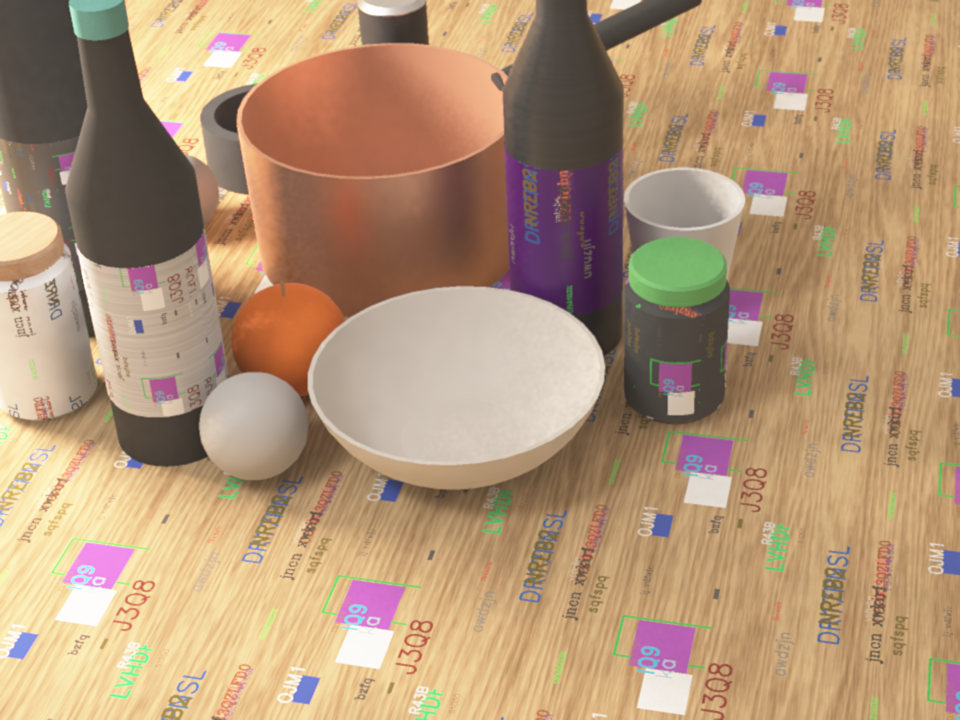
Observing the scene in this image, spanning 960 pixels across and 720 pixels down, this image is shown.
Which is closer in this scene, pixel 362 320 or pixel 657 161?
pixel 362 320

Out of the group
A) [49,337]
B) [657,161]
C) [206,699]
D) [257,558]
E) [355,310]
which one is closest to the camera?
[206,699]

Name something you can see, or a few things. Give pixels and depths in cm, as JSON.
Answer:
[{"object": "bowl", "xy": [456, 385], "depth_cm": 115.1}, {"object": "jar", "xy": [676, 330], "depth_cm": 106.7}]

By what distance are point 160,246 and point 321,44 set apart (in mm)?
608

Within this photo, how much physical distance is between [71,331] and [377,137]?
336mm

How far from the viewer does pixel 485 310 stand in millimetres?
1155

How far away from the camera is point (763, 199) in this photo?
133.3cm

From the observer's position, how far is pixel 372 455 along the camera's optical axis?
3.355 feet

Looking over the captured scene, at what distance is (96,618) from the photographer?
99.9 cm

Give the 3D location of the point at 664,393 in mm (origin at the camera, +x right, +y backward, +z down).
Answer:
(116, -1097, 21)

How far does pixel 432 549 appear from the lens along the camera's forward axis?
40.69 inches

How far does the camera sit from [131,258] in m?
1.01

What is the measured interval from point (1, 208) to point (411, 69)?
342mm

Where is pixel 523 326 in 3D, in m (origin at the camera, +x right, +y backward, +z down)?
(0.028, -1.147, -0.022)

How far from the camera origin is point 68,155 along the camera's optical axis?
1141 millimetres

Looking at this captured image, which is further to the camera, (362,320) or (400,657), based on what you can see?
(362,320)

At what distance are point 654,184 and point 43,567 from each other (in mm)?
482

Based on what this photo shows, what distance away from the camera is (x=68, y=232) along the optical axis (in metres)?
1.17
